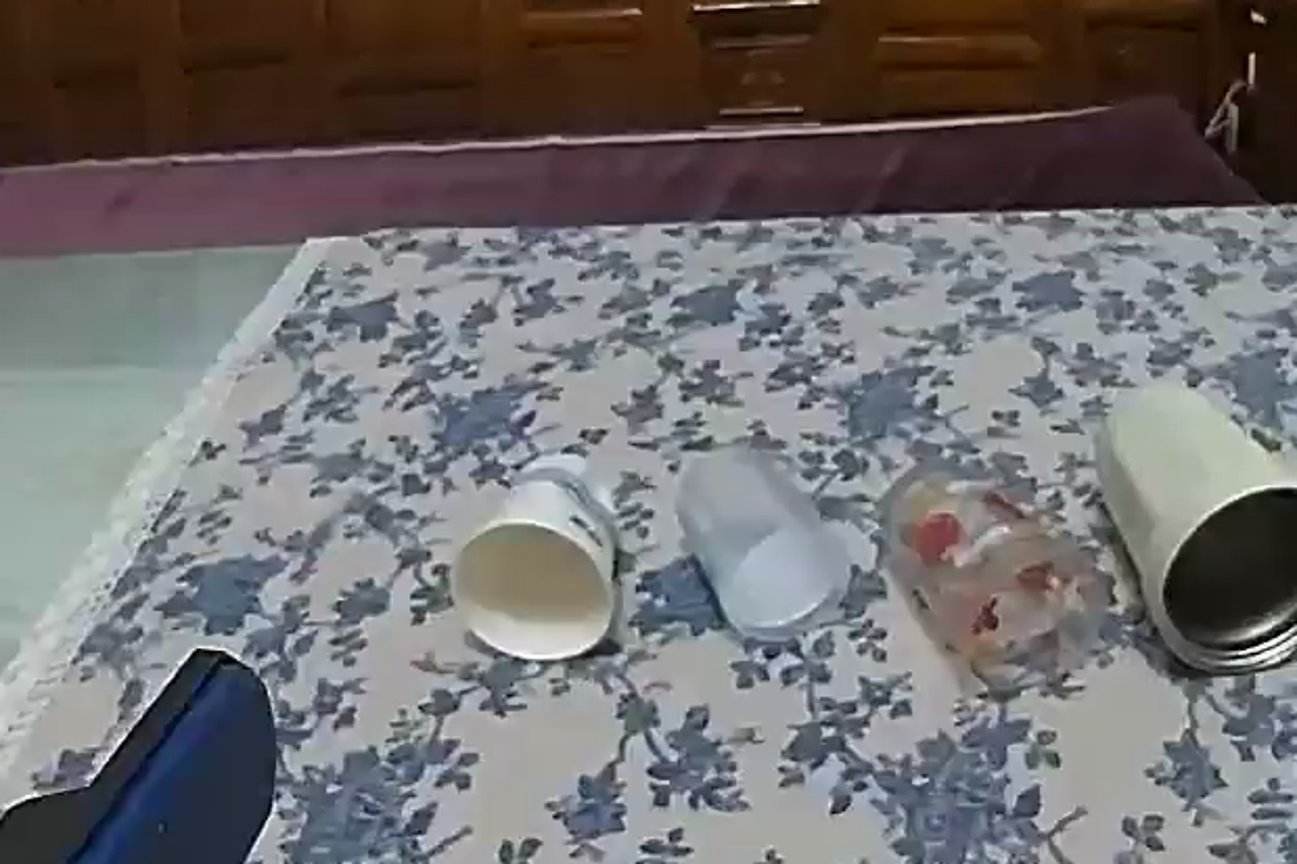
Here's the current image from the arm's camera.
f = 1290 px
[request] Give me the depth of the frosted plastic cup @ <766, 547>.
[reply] approx. 22.0 inches
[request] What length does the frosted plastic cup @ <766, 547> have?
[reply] approx. 3.6 inches
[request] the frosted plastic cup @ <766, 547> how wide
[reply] approx. 2.3 inches
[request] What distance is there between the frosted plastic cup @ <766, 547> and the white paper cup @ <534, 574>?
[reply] approx. 4.0 inches
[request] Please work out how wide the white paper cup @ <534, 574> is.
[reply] approx. 2.8 inches
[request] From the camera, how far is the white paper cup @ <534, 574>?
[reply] approx. 20.9 inches
